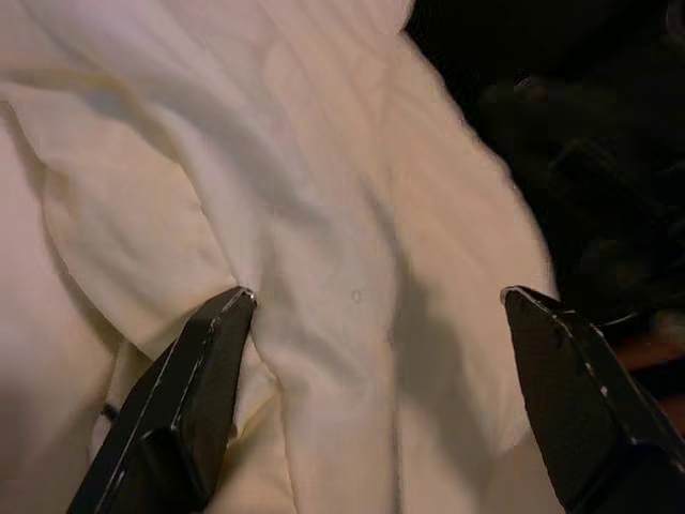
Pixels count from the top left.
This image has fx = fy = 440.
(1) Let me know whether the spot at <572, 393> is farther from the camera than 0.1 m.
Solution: Nope
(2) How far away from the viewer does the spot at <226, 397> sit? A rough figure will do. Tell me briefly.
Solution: 0.09 m, roughly.
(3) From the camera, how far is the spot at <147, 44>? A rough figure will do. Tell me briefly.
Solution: Looks like 0.11 m.
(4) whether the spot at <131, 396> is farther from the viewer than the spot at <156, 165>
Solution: Nope
